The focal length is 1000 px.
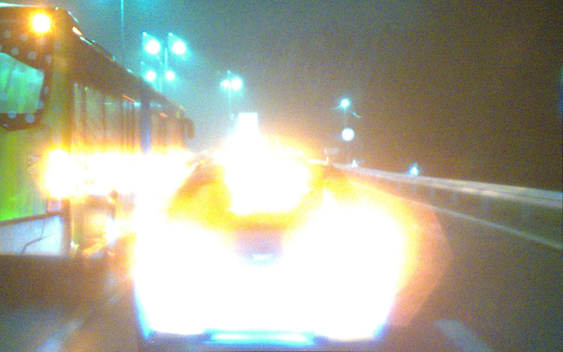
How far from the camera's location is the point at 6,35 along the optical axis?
10489 mm

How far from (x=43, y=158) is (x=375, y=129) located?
57.4m

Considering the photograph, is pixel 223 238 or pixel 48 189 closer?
pixel 223 238

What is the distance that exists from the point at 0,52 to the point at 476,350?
5776mm

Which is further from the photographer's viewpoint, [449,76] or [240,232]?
[449,76]

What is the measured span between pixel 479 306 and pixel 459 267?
373 cm

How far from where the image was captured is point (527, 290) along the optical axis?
1182cm

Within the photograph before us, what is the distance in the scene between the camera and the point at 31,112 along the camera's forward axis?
10454mm

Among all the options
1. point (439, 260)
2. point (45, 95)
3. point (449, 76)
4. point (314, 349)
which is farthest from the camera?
point (449, 76)

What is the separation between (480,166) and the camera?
141ft

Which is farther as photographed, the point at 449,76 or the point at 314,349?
the point at 449,76

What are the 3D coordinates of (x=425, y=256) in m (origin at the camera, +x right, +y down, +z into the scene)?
(2.21, 1.27, 15.23)

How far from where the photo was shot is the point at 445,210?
28.8m

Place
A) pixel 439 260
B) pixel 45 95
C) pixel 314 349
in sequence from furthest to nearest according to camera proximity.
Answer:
pixel 439 260, pixel 45 95, pixel 314 349

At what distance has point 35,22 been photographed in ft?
34.5

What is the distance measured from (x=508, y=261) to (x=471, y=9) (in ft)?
63.7

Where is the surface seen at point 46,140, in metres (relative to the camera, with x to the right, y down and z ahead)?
(-2.44, -0.33, 10.50)

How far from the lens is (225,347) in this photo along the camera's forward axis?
246 inches

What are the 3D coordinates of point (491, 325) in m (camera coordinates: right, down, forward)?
(1.94, 1.39, 9.24)

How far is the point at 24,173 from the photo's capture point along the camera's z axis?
1050 cm

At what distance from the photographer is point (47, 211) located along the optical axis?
414 inches

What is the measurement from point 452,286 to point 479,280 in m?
0.63

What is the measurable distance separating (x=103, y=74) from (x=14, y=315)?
3.68m
